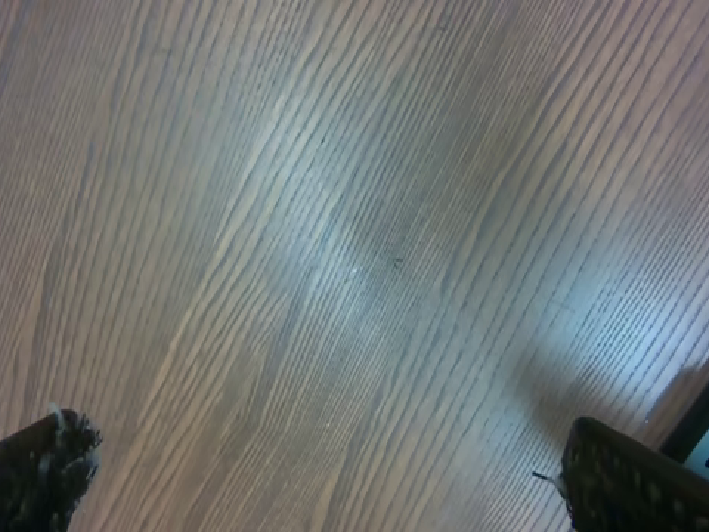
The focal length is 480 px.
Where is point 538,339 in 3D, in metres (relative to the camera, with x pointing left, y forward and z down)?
(-0.134, 0.356, 0.054)

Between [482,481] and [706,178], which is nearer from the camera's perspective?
[706,178]

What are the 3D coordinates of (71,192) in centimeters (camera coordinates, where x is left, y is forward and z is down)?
(22.2, 36.4, -5.7)

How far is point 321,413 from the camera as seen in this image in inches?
14.95

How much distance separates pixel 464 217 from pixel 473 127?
0.06m

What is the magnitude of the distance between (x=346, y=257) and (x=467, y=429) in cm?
16.2

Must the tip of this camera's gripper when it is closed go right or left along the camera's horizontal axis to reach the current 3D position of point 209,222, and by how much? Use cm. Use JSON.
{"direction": "left", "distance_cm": 10.6}

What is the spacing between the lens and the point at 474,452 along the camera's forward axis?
0.38 meters

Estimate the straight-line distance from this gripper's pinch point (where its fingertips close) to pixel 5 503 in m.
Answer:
0.05

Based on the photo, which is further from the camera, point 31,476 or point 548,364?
point 548,364

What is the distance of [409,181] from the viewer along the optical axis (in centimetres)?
34.4

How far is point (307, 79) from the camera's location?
13.28 inches

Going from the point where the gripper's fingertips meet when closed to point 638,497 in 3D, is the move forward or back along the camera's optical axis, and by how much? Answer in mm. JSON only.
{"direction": "back", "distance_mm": 19}

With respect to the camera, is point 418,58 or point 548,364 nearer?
point 418,58

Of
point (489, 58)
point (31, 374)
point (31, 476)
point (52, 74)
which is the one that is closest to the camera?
point (31, 476)

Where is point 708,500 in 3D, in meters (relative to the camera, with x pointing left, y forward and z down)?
(-0.047, 0.065, 0.031)

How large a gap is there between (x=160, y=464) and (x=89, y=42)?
34.1 centimetres

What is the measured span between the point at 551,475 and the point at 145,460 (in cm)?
33.1

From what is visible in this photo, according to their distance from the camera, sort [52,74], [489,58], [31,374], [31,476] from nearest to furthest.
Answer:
[31,476], [489,58], [52,74], [31,374]

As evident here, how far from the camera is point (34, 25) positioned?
1.131 ft

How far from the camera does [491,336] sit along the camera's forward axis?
359mm

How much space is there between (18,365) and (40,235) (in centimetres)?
11.7

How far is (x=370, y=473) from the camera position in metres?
0.39

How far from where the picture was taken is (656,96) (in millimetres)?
323

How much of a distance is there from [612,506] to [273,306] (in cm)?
30.3

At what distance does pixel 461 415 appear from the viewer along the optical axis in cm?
37.1

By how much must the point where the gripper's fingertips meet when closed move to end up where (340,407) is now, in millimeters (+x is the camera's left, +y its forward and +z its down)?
(7, 283, 77)
